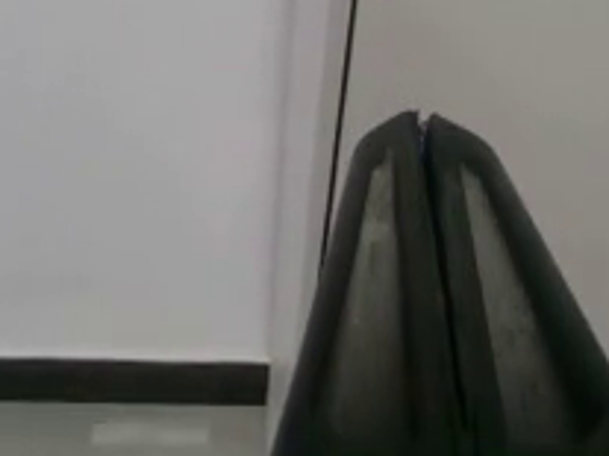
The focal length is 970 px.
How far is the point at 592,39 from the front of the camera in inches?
15.33

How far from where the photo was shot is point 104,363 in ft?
3.065

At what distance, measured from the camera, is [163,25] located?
681 millimetres

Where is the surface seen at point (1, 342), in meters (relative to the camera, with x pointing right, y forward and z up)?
(-0.283, 0.917, -0.107)

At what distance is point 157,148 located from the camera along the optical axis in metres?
0.759

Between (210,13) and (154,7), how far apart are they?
0.039 m

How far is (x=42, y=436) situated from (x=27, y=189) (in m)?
0.284

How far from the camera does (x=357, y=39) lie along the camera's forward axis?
1.238 ft

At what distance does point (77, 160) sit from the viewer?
0.766 m

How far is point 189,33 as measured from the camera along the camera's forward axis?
68.6 centimetres

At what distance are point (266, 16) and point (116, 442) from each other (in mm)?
474

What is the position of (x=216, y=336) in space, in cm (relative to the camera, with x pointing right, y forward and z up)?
(-8.3, 92.6, -10.3)

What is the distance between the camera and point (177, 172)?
2.548ft

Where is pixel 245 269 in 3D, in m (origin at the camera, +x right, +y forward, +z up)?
(-0.051, 0.862, -0.036)

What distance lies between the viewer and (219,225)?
822mm
